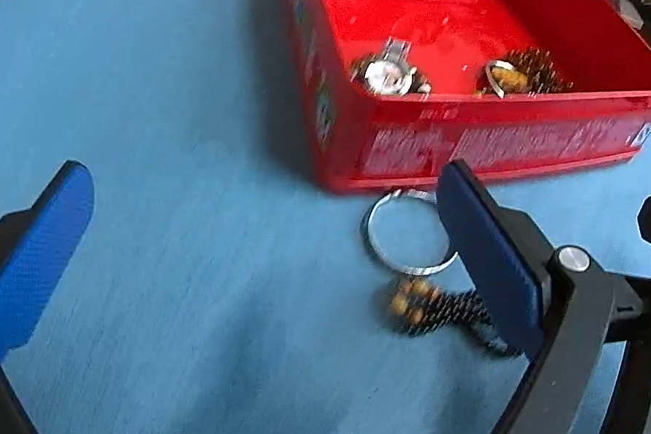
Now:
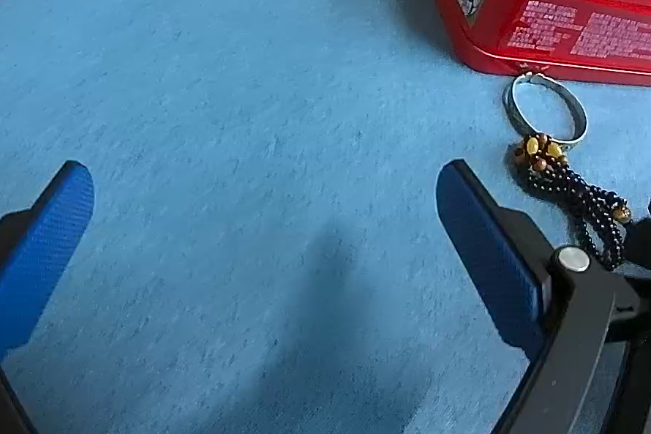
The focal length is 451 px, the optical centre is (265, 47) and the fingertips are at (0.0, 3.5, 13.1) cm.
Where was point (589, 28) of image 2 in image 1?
[464, 144]
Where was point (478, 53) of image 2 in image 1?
[335, 178]
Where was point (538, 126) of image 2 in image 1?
[398, 257]
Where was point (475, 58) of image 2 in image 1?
[333, 181]
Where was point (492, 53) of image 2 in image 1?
[350, 178]
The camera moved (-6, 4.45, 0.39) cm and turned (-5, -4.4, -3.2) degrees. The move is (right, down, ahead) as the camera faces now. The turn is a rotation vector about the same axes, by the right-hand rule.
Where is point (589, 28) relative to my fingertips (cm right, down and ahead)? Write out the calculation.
In image 1: (464, 144)
Lens distortion: too large to triangulate
Depth ≈ 18.7 cm
Right of the camera ≈ 16.6 cm
Down from the camera ≈ -0.9 cm
From the fingertips = (right, down, depth) - fingertips = (16.6, -0.9, 18.7) - (0.0, 3.5, 13.1) = (16.6, -4.4, 5.6) cm
Would closing now pinch that exact spot? no
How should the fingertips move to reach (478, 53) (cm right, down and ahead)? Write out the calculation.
In image 1: (335, 178)
Lens distortion: too large to triangulate
Depth ≈ 20.5 cm
Right of the camera ≈ 10.5 cm
Down from the camera ≈ 0.3 cm
From the fingertips = (right, down, depth) - fingertips = (10.5, 0.3, 20.5) - (0.0, 3.5, 13.1) = (10.5, -3.2, 7.4) cm
Would closing now pinch that exact spot? no
